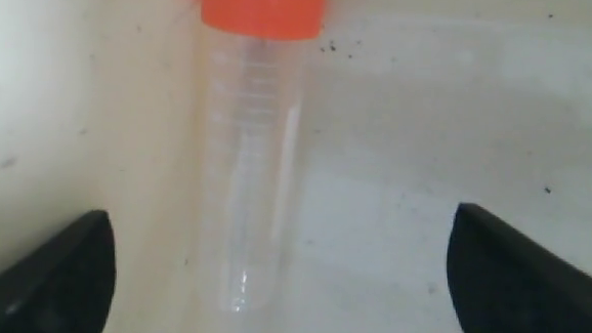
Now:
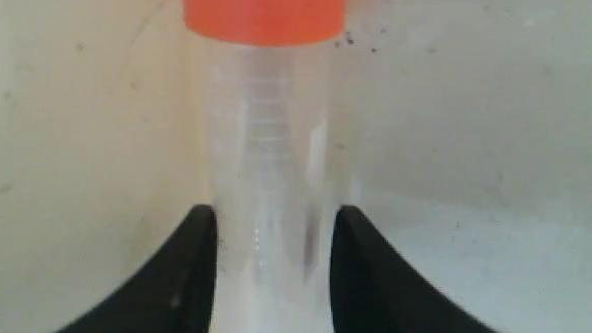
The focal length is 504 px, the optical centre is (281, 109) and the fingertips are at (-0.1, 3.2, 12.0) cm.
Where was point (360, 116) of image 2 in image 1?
[336, 107]
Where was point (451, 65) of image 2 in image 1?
[404, 73]
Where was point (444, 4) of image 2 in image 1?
[402, 27]
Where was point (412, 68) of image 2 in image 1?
[376, 72]
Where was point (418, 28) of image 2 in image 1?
[383, 43]
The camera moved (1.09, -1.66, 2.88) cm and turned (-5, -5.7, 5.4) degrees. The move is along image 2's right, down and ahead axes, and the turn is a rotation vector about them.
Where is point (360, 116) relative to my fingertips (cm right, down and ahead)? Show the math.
Same point in image 1: (336, 107)
Lens distortion: small
With the camera's turn undone = (336, 107) rotated by (5, 5.7, -5.4) degrees = (385, 55)
Shift in y = 55 − 116 = -61 px
Pixels from centre = 55 − 109 = -54 px
Depth = (focal length × move down − pixels from centre × move ahead) ÷ shift = (504 × (-1.66) − (-54) × 2.88) ÷ (-61) = (-836.64 − (-155.52)) ÷ (-61) = -681.12 ÷ (-61) = 11.2 cm
Right of the camera = (x − centre x) × depth ÷ focal length = (360 − 281) × 11.2 ÷ 504 = 1.8 cm
Down from the camera = (y − centre y) × depth ÷ focal length = (116 − 109) × 11.2 ÷ 504 = 0.2 cm
From the fingertips = (right, down, depth) − fingertips = (1.8, 0.2, 11.2) − (-0.1, 3.2, 12.0) = (1.9, -3.0, -0.8) cm
Between the fingers? no
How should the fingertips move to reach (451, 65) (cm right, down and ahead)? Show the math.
Same point in image 1: (404, 73)
Lens distortion: small
With the camera's turn undone = (404, 73) rotated by (5, 5.7, -5.4) degrees = (454, 12)
Shift in y = 12 − 65 = -53 px
Pixels from centre = 12 − 109 = -97 px
Depth = (focal length × move down − pixels from centre × move ahead) ÷ shift = (504 × (-1.66) − (-97) × 2.88) ÷ (-53) = (-836.64 − (-279.36)) ÷ (-53) = -557.28 ÷ (-53) = 10.5 cm
Right of the camera = (x − centre x) × depth ÷ focal length = (451 − 281) × 10.5 ÷ 504 = 3.5 cm
Down from the camera = (y − centre y) × depth ÷ focal length = (65 − 109) × 10.5 ÷ 504 = -0.9 cm
From the fingertips = (right, down, depth) − fingertips = (3.5, -0.9, 10.5) − (-0.1, 3.2, 12.0) = (3.6, -4.1, -1.5) cm
Between the fingers? no
